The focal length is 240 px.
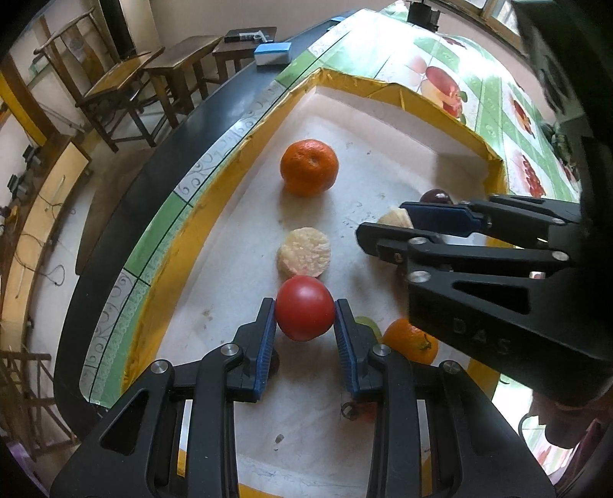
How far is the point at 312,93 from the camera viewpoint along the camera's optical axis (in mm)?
176

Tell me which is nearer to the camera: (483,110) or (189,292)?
(189,292)

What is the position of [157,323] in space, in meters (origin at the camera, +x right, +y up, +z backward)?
(-0.077, -0.039, -0.103)

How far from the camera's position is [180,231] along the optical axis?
101mm

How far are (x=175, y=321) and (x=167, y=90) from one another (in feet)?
5.386

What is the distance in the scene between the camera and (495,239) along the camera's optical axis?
0.143 meters

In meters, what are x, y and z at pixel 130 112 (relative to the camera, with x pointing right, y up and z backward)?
(-0.841, 0.670, -0.765)

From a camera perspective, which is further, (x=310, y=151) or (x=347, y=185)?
(x=347, y=185)

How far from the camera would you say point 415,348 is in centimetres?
10.8

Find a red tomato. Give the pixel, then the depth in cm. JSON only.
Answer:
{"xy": [305, 318], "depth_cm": 10.4}

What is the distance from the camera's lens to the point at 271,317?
0.338 ft

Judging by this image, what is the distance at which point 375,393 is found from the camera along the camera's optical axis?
0.213 ft

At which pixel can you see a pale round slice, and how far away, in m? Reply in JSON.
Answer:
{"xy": [304, 252], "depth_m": 0.134}

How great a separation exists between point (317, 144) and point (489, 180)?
0.166m

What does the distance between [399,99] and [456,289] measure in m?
0.169

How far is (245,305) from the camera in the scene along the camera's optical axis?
13.5 centimetres

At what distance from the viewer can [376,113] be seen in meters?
0.179

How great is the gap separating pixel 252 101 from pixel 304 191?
12.9 centimetres

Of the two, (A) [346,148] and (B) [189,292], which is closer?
(B) [189,292]
